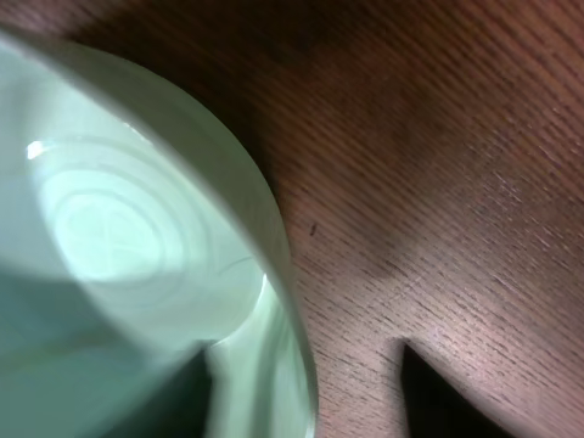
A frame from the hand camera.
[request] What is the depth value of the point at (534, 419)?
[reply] around 12.3 cm
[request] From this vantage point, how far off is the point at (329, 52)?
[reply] around 8.3 cm
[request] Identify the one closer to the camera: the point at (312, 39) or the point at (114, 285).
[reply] the point at (312, 39)
